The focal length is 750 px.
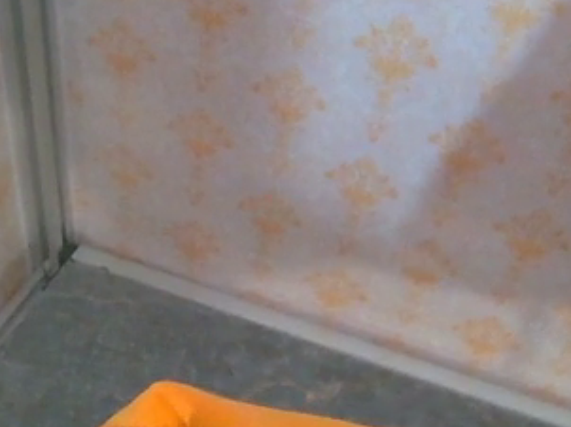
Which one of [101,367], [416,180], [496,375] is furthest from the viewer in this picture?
[496,375]

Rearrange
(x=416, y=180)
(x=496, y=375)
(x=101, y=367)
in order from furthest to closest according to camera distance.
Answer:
(x=496, y=375) > (x=101, y=367) > (x=416, y=180)

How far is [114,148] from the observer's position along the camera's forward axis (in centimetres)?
67.1

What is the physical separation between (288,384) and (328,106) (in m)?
0.244

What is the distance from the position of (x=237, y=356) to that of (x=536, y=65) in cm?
35.2

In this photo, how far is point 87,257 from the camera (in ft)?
2.443

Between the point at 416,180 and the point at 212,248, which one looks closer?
the point at 416,180

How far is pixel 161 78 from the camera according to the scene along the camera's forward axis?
23.89 inches

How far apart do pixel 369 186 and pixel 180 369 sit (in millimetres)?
227

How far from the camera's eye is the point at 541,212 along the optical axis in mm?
570

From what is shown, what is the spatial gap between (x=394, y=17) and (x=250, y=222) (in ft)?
0.790

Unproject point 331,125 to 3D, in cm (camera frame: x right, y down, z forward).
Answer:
(3.6, -6.9, 58.4)

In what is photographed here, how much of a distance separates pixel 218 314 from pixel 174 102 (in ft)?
0.669

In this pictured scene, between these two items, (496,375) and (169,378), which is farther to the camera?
(496,375)

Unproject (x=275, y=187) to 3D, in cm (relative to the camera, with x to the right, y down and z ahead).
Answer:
(-0.9, -2.2, 64.1)

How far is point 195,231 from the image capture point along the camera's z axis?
70.3 centimetres

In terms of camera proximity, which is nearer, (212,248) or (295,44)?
(295,44)

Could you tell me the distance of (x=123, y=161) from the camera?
67.8cm

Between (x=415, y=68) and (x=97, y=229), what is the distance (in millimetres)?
372

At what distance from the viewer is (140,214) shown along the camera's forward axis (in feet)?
2.338

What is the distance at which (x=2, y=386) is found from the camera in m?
0.612

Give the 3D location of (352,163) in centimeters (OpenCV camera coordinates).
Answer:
(5.4, -4.1, 59.9)

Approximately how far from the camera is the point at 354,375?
665mm
